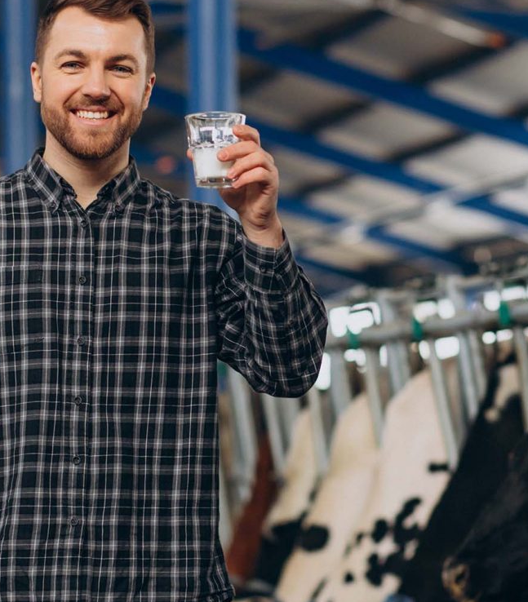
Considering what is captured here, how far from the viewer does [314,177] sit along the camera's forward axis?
1698 cm

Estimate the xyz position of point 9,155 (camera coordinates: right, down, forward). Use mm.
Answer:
(-1292, -739, 6573)

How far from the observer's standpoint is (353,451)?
2.95 m

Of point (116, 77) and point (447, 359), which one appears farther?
point (447, 359)

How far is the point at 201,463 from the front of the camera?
1479 millimetres

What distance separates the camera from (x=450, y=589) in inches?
89.4

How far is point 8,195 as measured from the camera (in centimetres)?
154

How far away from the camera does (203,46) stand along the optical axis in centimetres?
439

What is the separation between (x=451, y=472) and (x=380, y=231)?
15.8 metres

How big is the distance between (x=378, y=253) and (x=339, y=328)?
17.5m

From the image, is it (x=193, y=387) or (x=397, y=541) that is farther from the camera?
(x=397, y=541)

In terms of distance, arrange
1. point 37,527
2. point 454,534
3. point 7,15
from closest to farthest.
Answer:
point 37,527
point 454,534
point 7,15

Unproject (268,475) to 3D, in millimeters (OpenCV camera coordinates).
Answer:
(10, 440, 3261)

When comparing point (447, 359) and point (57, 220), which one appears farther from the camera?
point (447, 359)

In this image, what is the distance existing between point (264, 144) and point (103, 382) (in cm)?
1387

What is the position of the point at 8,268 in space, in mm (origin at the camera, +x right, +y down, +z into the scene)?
(-294, -37, 1488)

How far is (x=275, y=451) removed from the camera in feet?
10.5

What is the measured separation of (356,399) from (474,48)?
9360 mm

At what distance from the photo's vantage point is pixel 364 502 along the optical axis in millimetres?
2871

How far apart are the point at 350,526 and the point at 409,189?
12639 millimetres

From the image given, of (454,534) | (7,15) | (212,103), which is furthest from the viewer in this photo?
(7,15)

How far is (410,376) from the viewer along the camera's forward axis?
2903 mm

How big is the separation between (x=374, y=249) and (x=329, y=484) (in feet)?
56.8
